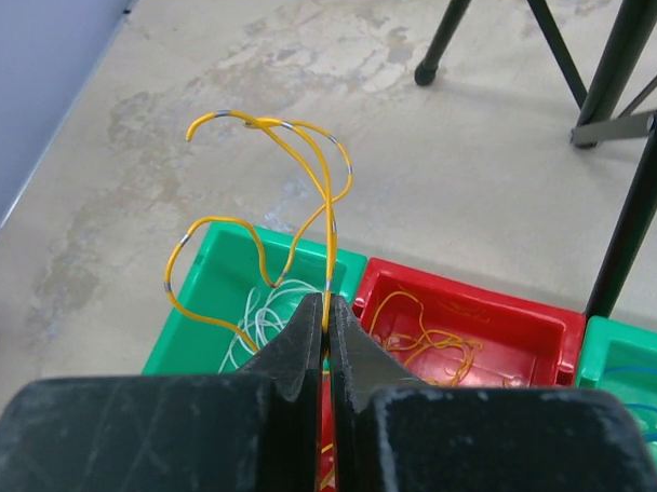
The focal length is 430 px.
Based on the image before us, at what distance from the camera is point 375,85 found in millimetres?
405

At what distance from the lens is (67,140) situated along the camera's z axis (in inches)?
20.39

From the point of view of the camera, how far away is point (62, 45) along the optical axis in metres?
0.57

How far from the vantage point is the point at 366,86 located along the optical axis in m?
0.41

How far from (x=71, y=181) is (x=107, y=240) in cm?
10.8

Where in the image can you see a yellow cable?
(325, 192)

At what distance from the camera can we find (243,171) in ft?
1.36

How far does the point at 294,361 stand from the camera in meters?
0.09

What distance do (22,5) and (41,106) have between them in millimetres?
117

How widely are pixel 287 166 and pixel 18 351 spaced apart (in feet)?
1.07

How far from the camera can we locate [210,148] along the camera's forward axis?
17.35 inches

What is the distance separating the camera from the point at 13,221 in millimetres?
493

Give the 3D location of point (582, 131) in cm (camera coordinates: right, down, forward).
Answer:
(17.0, -7.7, 28.1)

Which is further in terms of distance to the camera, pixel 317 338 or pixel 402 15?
pixel 402 15

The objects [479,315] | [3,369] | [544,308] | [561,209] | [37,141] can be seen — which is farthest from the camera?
[37,141]

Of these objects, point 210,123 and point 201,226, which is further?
point 210,123

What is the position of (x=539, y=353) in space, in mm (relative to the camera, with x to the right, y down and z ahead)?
(132, 67, 262)

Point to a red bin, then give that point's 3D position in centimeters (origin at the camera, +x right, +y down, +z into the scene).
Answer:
(495,313), at (9.3, 3.7, 23.4)

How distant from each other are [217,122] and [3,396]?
13.46 inches
